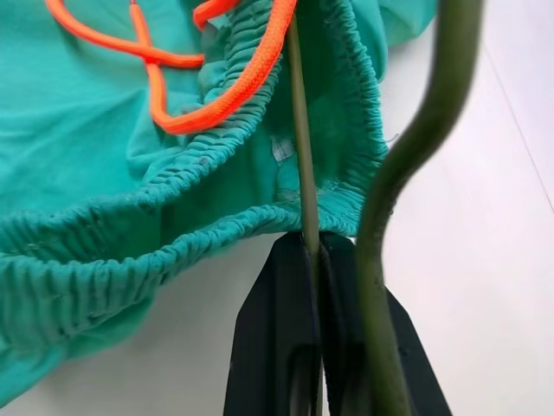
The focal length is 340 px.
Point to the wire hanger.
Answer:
(303, 165)

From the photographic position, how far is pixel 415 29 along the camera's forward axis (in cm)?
19.3

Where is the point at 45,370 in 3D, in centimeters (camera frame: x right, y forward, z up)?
(-5.3, 7.8, -3.7)

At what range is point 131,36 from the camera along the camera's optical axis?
0.138 m

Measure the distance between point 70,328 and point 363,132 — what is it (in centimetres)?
9.6

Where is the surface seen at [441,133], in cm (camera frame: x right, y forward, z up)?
(2.6, 5.4, 1.2)

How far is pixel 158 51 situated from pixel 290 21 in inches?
2.59

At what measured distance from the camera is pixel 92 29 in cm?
13.2

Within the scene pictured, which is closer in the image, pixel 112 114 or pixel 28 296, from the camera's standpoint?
pixel 28 296

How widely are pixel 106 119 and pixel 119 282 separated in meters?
0.078

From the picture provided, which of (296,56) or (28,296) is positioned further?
(296,56)

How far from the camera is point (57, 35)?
0.132 metres

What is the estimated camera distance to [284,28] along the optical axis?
0.283ft

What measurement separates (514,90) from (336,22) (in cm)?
25.6

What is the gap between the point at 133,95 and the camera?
12.5 centimetres

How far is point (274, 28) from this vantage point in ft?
0.280

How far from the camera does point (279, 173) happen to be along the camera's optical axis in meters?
0.122
